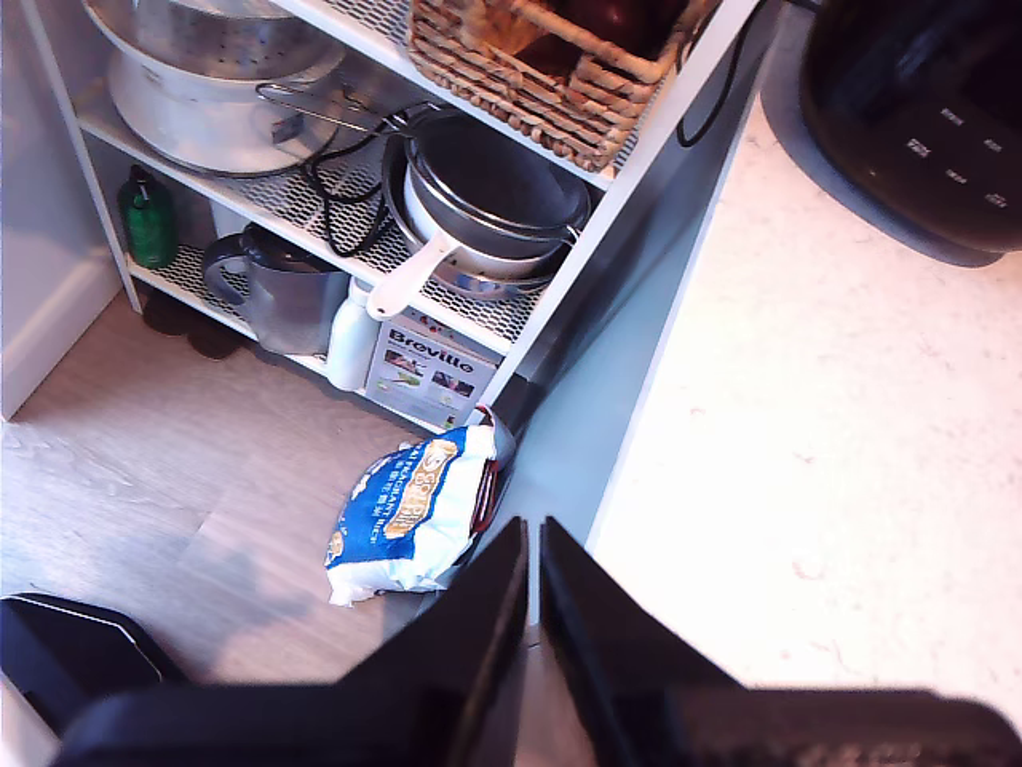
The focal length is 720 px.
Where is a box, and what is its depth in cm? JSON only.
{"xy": [431, 374], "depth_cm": 105.4}
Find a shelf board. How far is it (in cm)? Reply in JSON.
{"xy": [281, 203], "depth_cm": 89.7}
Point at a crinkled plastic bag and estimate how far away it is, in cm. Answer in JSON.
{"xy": [417, 504], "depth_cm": 103.4}
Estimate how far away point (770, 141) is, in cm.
54.7
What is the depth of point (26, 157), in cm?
88.0
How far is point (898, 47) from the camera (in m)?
0.450
